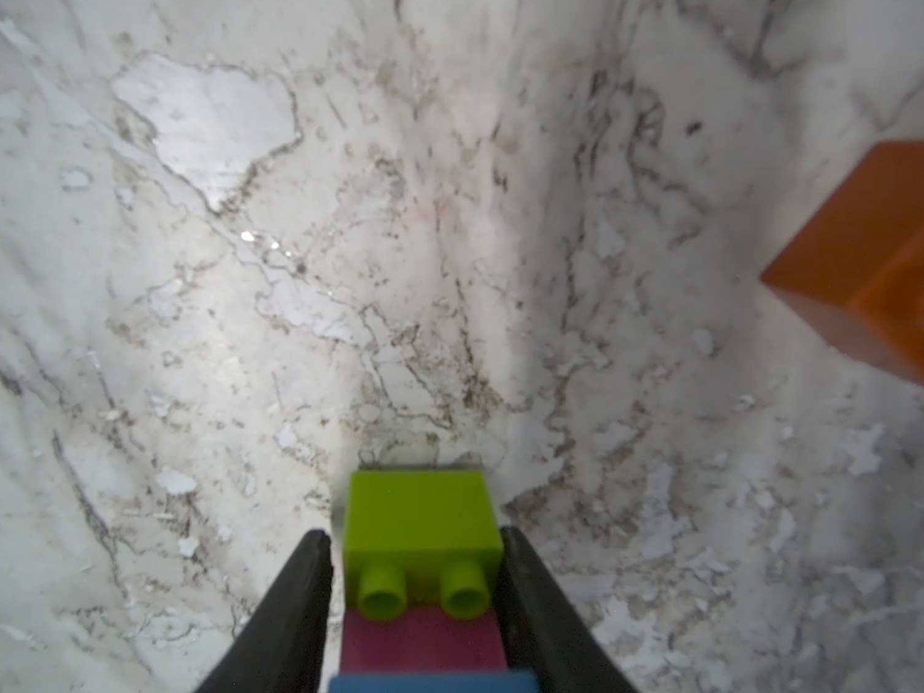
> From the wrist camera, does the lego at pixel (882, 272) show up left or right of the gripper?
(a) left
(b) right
b
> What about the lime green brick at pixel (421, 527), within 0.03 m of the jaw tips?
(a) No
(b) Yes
b
